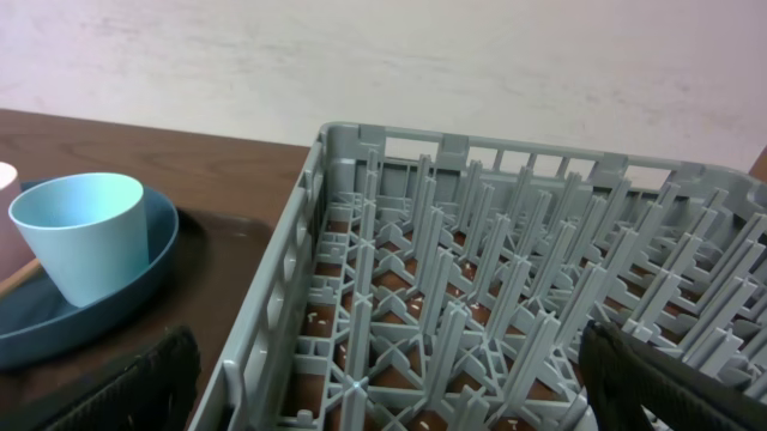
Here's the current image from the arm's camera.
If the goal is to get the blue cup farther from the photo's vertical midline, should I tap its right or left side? Right.
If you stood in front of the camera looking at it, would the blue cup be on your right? Yes.
